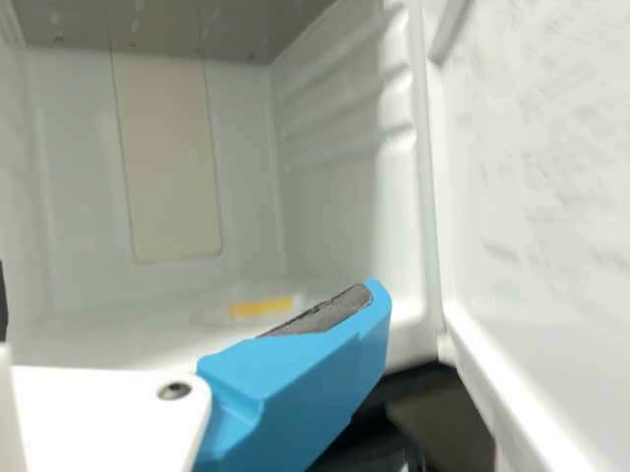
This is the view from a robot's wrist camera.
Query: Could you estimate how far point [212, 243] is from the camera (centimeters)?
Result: 53.6 centimeters
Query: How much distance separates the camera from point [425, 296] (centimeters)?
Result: 33.6 centimeters
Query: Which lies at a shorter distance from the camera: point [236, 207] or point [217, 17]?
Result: point [217, 17]
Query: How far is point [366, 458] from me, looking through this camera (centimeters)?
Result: 28.5 centimeters
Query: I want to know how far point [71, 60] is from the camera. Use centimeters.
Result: 43.4 centimeters
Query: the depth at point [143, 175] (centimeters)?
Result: 48.1 centimeters
